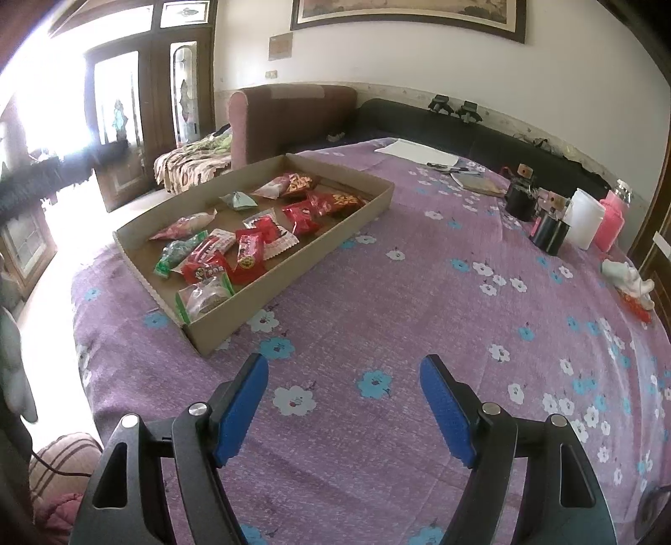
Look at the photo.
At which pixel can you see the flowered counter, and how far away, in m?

(x=419, y=293), 0.22 m

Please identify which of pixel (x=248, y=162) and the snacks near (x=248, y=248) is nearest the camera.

The snacks near (x=248, y=248).

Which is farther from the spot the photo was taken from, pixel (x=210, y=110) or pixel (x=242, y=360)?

Pixel (x=210, y=110).

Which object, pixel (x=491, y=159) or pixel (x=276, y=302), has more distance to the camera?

Pixel (x=491, y=159).

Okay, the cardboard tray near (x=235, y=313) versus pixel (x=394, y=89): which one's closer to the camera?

The cardboard tray near (x=235, y=313).

